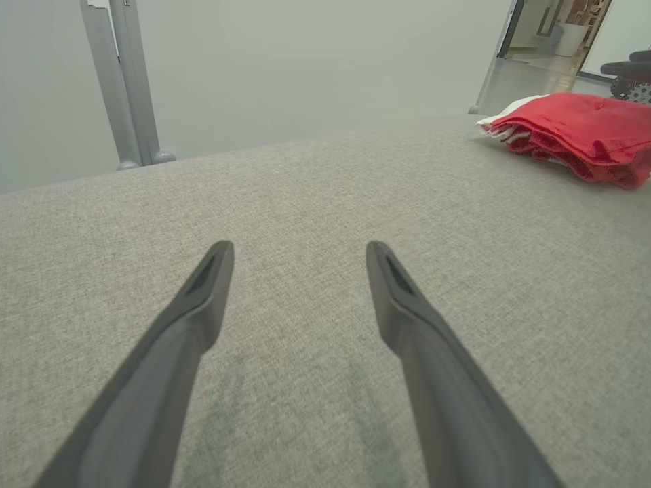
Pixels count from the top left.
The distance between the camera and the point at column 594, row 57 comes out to 300.8 centimetres.
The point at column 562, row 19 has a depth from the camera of 330.2 centimetres.
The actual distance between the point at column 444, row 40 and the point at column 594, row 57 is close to 319.9 centimetres.
